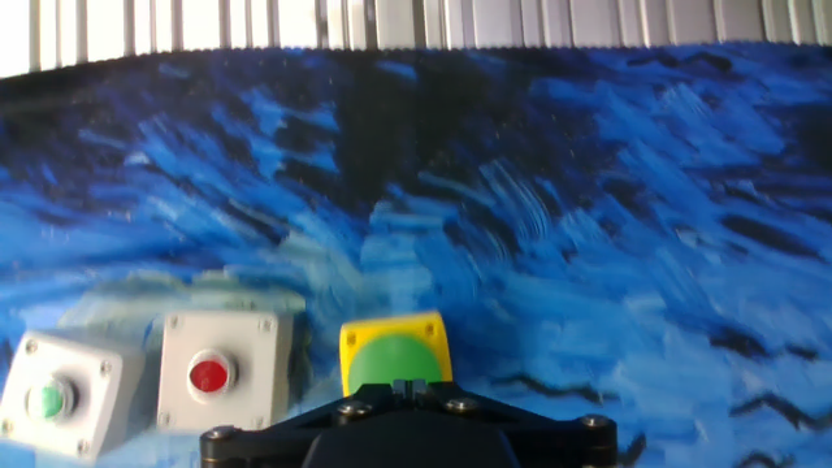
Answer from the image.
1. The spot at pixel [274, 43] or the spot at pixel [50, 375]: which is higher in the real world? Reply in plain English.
Of the spot at pixel [274, 43] and the spot at pixel [50, 375], the spot at pixel [50, 375] is higher.
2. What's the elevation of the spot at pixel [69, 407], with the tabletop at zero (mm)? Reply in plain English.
Relative to the tabletop, the height of the spot at pixel [69, 407] is 76 millimeters.
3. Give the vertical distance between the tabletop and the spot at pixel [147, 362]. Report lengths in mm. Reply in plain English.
The spot at pixel [147, 362] is 31 millimeters above the tabletop.
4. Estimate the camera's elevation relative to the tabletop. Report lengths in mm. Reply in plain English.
The lens's height over the tabletop is 447 millimeters.
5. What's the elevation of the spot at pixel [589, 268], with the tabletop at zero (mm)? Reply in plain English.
Relative to the tabletop, the height of the spot at pixel [589, 268] is 0 millimeters.
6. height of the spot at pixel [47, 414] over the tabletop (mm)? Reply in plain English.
The spot at pixel [47, 414] is 81 millimeters above the tabletop.
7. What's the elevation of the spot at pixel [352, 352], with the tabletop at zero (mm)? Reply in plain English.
The spot at pixel [352, 352] is 68 millimeters above the tabletop.
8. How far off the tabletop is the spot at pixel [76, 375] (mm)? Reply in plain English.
The spot at pixel [76, 375] is 69 millimeters above the tabletop.
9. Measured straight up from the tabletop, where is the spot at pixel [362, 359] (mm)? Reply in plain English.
The spot at pixel [362, 359] is 81 millimeters above the tabletop.
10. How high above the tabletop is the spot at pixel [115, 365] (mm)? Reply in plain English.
Measured up from the tabletop, the spot at pixel [115, 365] is at 67 millimeters.
